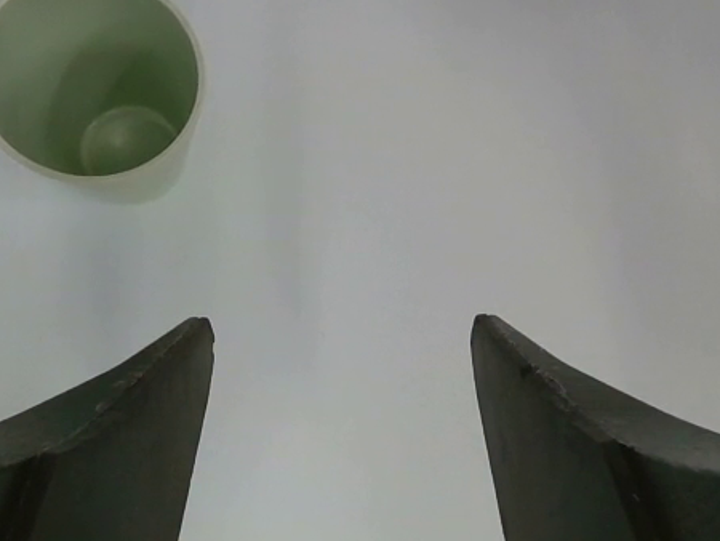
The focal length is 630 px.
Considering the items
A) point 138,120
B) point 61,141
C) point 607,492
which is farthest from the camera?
point 138,120

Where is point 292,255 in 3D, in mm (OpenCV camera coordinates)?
(-41, -9, 378)

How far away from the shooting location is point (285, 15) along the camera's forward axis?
0.387m

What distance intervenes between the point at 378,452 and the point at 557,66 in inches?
11.17

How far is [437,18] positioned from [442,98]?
2.15 inches

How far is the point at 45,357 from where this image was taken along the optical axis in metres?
0.342

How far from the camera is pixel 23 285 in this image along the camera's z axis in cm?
34.2

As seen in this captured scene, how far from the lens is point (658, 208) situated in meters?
0.438

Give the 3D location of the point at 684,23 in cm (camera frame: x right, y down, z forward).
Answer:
(23.7, -18.1, 45.4)

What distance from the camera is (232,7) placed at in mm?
380

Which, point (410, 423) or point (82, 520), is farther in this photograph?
point (410, 423)

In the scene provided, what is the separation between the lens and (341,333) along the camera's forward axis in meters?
0.382

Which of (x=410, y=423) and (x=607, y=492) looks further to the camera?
(x=410, y=423)

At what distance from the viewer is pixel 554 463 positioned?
0.092 meters

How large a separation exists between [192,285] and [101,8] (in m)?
0.158

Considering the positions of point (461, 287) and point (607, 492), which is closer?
point (607, 492)

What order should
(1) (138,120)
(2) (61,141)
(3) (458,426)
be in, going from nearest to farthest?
(2) (61,141), (1) (138,120), (3) (458,426)

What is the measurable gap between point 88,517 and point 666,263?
1.431ft

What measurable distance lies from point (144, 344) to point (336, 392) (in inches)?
4.56

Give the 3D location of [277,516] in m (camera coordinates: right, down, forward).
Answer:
(-0.048, 0.143, 0.366)

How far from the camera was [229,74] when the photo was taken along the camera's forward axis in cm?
37.7

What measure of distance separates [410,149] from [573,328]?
160 millimetres

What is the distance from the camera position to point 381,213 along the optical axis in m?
0.393
